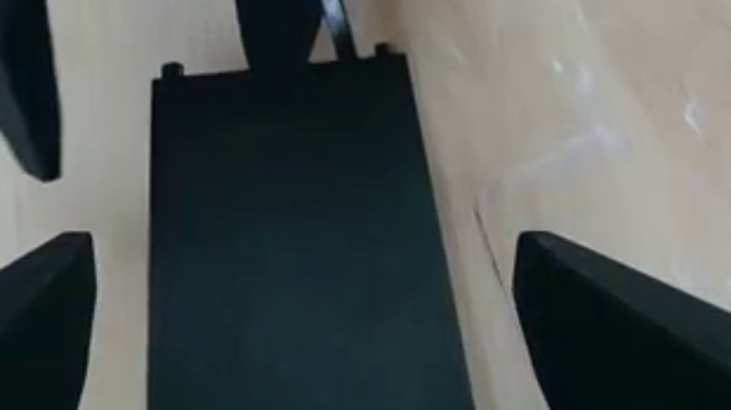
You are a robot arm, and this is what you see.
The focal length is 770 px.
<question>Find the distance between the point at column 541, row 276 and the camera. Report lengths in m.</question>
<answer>Approximately 0.108 m</answer>
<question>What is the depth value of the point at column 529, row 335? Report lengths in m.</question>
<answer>Approximately 0.112 m</answer>
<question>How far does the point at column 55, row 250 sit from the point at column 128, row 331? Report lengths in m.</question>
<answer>Approximately 0.084 m</answer>
